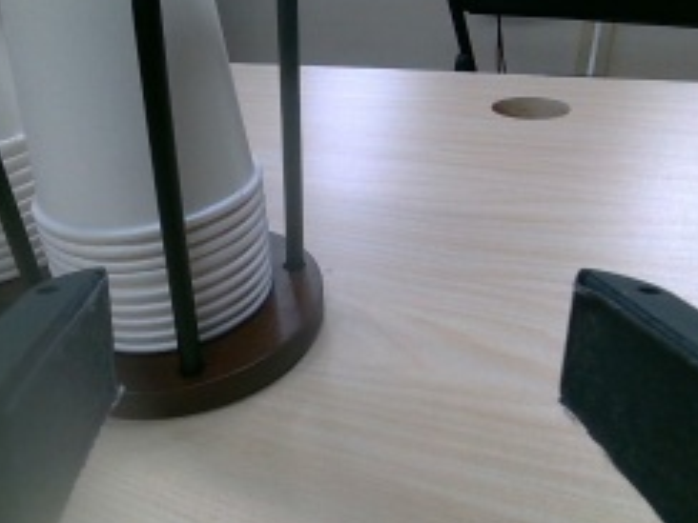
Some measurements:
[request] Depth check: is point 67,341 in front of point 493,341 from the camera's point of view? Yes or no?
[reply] Yes.
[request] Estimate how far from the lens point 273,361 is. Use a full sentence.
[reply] The camera sees point 273,361 at a depth of 19.3 cm.
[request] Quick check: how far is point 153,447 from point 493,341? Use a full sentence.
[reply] The distance from point 153,447 to point 493,341 is 11.5 cm.
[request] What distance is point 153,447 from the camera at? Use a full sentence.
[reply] Along the camera's viewing axis, point 153,447 is 17.3 cm out.
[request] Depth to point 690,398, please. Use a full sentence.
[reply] Point 690,398 lies at roughly 7.9 cm from the camera.
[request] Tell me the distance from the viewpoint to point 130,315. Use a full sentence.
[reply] From where the picture was taken, point 130,315 is about 18.4 cm away.
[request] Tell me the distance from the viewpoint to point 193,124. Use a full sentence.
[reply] The camera sees point 193,124 at a depth of 16.9 cm.
